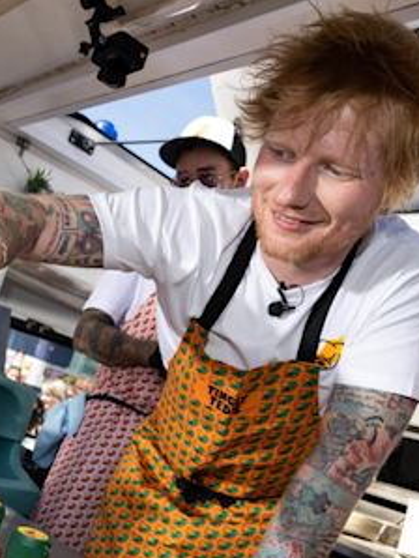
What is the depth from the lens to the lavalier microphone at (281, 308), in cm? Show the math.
Opposite edges: (267, 308), (295, 308)
Physical span across the line of sight ~ 5.6 cm
Span in pixels = 295 - 267 = 28 px
Focal length ~ 710 px
Depth = focal length * physical span / span in pixels = 710 * 5.6 / 28 = 142.0 cm
